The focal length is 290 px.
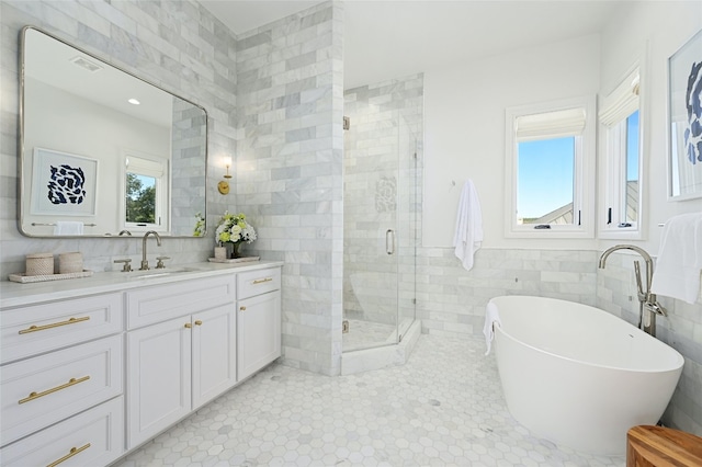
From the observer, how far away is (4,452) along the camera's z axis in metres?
1.01

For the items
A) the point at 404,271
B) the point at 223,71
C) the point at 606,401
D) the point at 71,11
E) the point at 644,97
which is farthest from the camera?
the point at 404,271

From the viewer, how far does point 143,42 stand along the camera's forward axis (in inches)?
78.5

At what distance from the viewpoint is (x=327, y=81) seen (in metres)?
2.35

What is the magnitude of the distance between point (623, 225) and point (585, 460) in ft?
6.23

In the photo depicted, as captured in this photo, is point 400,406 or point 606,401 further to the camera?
point 400,406

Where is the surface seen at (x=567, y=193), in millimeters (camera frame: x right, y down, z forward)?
(2189, -405, 2908)

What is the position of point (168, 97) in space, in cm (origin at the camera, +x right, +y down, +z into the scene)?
(-136, -102, 214)

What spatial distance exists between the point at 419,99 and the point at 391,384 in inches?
120

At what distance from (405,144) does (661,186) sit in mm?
2035

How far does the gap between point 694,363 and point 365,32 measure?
3.33 meters

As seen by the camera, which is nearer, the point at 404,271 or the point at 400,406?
the point at 400,406

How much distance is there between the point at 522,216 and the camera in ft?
10.0

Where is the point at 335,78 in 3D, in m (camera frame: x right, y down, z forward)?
(-0.13, -1.26, 2.34)

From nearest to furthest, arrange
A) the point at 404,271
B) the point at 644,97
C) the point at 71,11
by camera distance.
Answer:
the point at 71,11, the point at 644,97, the point at 404,271

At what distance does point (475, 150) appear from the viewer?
10.3 ft

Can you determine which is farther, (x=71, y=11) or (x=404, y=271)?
(x=404, y=271)

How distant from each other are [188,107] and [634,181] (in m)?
3.66

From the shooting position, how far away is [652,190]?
1931 mm

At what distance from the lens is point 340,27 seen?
2361 mm

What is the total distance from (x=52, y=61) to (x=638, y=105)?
3.80 m

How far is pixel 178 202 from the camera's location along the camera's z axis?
2.23m

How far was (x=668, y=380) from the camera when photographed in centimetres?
131
